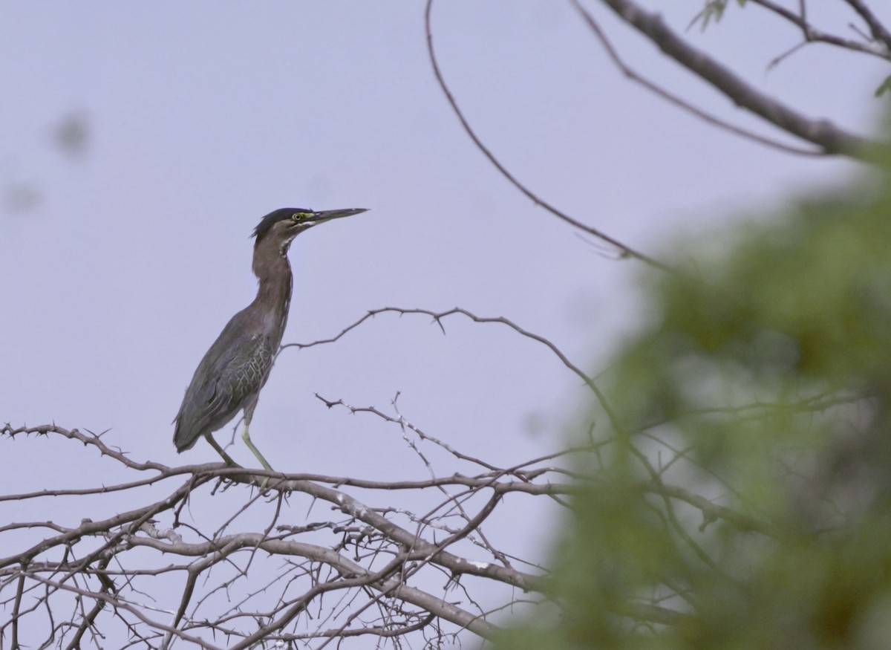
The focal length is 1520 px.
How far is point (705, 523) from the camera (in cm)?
83.0
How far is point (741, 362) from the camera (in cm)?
83.3
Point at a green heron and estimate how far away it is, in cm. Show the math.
Position in the image: (248, 338)
Edge pixels: (188, 449), (304, 209)
Size in pixels = √((304 - 188)² + (449 - 209)²) = 267 px
True size ≈ 32.0 cm
Depth = focal length × true size / size in pixels = 1520 × 32.0 / 267 = 182.2 cm
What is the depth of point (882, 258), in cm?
82.3
